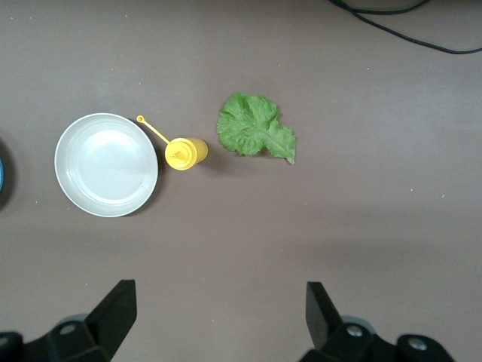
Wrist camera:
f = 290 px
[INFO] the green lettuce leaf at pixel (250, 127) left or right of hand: right
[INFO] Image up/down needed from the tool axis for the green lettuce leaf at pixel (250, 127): up
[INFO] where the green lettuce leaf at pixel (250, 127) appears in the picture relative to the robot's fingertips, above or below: above
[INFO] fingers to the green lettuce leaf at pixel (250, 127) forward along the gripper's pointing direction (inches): 16
